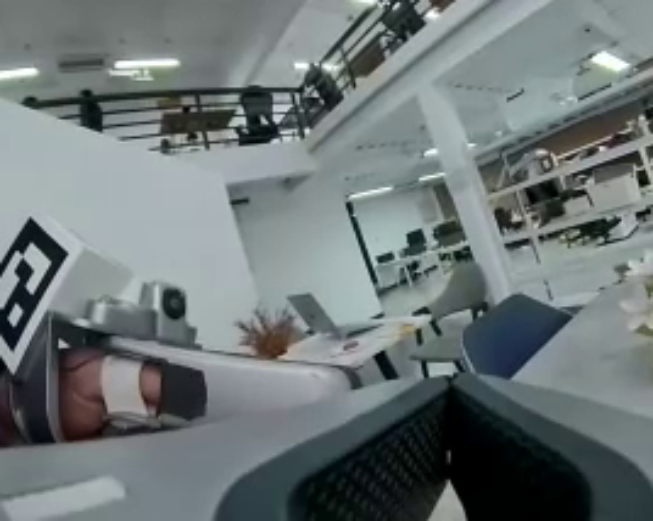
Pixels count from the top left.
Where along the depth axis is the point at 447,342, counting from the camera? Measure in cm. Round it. 192
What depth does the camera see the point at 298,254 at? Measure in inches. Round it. 224
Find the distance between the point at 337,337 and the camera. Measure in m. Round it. 1.62
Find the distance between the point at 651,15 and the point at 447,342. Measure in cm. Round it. 430
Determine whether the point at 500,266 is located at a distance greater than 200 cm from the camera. yep
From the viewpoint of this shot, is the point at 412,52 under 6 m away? yep
